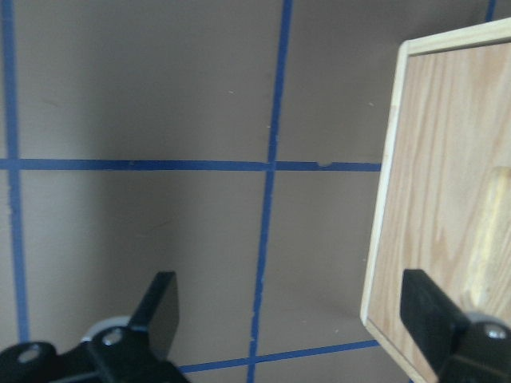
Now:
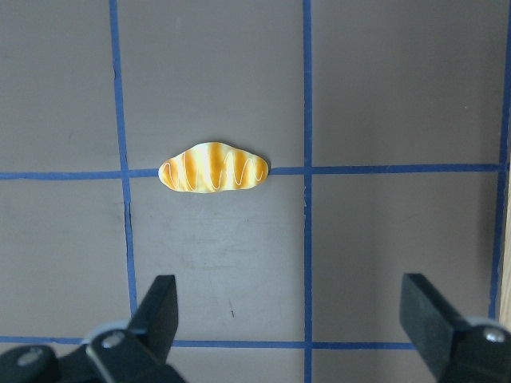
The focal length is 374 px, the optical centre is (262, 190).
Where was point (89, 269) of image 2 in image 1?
out of view
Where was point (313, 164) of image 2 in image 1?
[21, 156]
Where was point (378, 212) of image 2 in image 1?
[120, 220]
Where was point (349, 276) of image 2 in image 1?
[86, 300]
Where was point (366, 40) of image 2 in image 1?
out of view
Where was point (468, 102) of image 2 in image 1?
[231, 85]
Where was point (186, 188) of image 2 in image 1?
out of view
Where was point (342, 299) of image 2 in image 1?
[79, 329]
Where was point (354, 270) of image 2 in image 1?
[92, 293]
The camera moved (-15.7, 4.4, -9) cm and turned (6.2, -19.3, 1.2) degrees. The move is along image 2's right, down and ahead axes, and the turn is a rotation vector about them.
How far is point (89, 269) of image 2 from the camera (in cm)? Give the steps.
In image 1: out of view, so can't triangulate
Depth by eye ~ 51.2 cm
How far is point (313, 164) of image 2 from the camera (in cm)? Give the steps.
In image 1: (21, 156)
Lens distortion: small
With the camera's turn undone = (21, 156) rotated by (-6.2, 19.3, -1.2) degrees = (173, 202)
Parallax in x = 173 - 313 = -140 px
Pixels from centre = 173 - 262 = -89 px
Depth = (focal length * move right - pixels from centre * move ahead) / parallax = (374 * (-15.7) - (-89) * (-9)) / (-140) = (-5871.8 - 801) / (-140) = -6672.8 / (-140) = 47.7 cm
